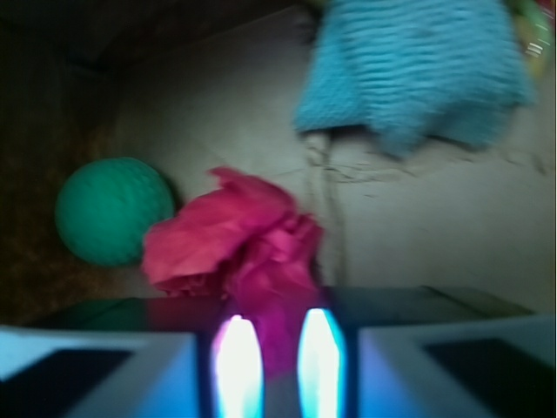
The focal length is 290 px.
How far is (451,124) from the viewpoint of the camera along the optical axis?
0.086 metres

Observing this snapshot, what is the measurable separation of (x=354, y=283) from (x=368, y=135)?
0.056 m

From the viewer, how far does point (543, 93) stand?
93 millimetres

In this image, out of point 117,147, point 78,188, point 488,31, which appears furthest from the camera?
point 117,147

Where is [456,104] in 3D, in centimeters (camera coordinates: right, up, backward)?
(5.1, 2.9, -7.3)

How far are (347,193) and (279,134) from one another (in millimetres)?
35

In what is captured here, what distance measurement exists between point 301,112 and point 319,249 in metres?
0.050

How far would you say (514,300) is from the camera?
0.095m

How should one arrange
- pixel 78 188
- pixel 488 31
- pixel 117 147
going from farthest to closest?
pixel 117 147 > pixel 78 188 > pixel 488 31

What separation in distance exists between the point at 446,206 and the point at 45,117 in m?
0.152

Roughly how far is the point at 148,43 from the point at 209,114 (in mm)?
42

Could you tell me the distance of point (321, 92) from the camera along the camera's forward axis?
0.085 metres

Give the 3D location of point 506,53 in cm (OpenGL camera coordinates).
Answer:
(6.0, 4.0, -6.4)

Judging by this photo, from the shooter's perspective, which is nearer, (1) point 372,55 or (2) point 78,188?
(1) point 372,55

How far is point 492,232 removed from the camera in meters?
0.098

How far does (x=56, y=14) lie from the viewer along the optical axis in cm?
8.7

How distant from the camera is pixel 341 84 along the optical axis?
0.081m

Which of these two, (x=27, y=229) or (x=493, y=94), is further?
(x=27, y=229)

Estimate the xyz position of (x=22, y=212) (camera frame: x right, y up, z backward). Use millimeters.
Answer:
(-90, 0, -100)

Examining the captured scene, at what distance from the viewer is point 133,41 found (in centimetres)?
11.6

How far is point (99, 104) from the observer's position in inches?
4.91

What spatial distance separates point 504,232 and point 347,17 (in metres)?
0.090
